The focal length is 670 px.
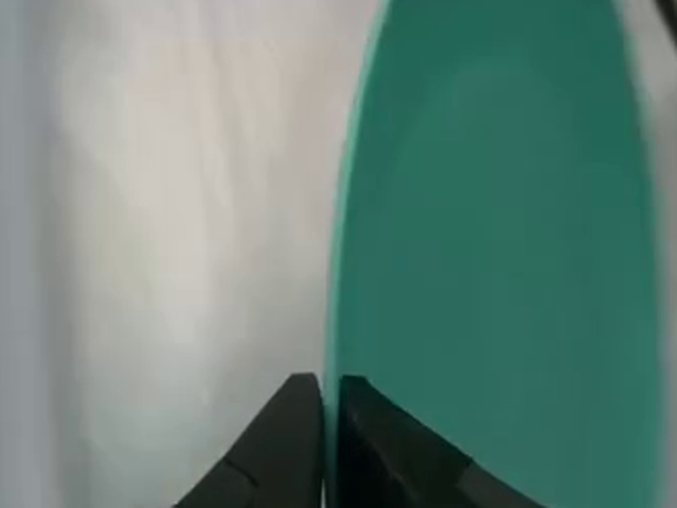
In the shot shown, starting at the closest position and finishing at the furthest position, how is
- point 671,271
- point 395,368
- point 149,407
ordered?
point 395,368, point 149,407, point 671,271

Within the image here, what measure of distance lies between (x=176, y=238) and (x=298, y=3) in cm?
15.7

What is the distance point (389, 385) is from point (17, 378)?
0.549 feet

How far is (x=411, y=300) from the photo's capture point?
0.14 meters

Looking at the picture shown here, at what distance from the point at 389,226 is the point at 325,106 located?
8.18 inches

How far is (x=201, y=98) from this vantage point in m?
0.32

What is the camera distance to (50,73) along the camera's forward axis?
29.8 centimetres

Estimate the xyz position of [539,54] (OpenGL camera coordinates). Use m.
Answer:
(0.051, 0.051, -0.180)

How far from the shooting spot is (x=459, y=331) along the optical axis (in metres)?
0.15

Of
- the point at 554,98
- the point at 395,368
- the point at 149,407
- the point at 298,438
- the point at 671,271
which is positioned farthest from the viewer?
the point at 671,271

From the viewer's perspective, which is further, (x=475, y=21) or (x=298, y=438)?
(x=475, y=21)

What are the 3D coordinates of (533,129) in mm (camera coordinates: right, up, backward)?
(49, 32, -179)

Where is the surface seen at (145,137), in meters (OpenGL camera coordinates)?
(-0.089, 0.053, -0.300)

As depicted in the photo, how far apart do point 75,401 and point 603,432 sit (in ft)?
0.59

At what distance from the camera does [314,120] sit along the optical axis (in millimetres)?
331

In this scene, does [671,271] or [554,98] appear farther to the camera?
[671,271]

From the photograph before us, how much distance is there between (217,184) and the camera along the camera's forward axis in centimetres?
30.0

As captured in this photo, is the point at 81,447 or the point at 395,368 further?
the point at 81,447

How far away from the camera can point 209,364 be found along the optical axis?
263mm

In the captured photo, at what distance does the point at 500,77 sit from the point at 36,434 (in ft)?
0.64

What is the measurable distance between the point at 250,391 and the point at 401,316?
5.42 inches

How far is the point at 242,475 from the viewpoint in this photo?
6.8 centimetres

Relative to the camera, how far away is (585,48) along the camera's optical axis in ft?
0.63
